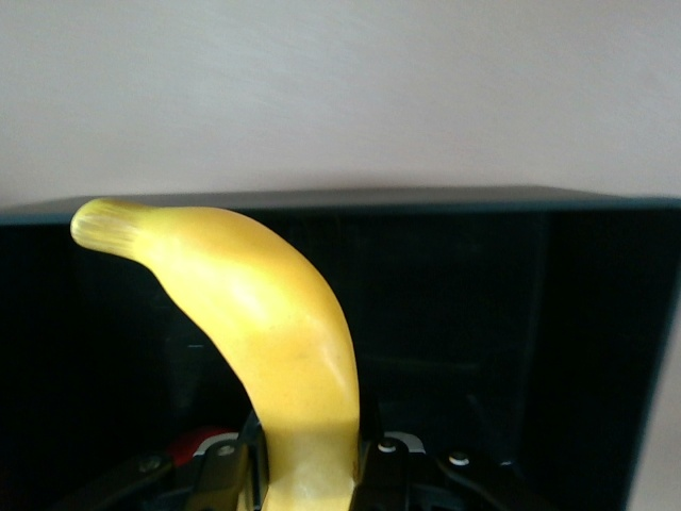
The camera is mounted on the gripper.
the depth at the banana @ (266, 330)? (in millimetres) Approx. 120 mm.
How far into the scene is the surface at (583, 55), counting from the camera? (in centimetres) Approx. 23.8 cm.
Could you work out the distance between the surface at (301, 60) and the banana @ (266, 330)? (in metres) Approx. 0.174 m.
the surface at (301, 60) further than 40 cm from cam No.
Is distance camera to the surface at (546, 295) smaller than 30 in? Yes.
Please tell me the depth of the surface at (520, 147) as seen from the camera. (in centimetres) Approx. 25.3 cm.
